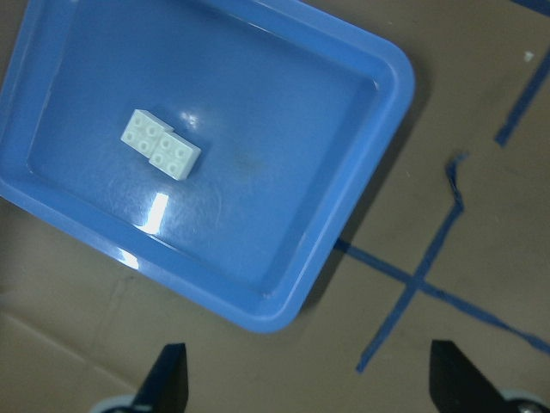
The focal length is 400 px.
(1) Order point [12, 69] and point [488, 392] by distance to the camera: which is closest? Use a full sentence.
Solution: Between point [488, 392] and point [12, 69], the nearer to the camera turns out to be point [488, 392].
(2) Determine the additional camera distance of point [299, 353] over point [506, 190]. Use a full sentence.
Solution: Behind point [506, 190], at a greater camera distance, sits point [299, 353], by 5.7 centimetres.
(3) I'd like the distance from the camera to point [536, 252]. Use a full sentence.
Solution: From the viewpoint of this photo, point [536, 252] is 32.8 centimetres away.
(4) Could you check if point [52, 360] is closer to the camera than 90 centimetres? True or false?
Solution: true
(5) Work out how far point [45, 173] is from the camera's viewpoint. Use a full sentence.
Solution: The camera sees point [45, 173] at a depth of 40.7 centimetres.
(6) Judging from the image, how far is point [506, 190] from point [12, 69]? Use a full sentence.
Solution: Going straight from point [506, 190] to point [12, 69] covers 44.5 centimetres.
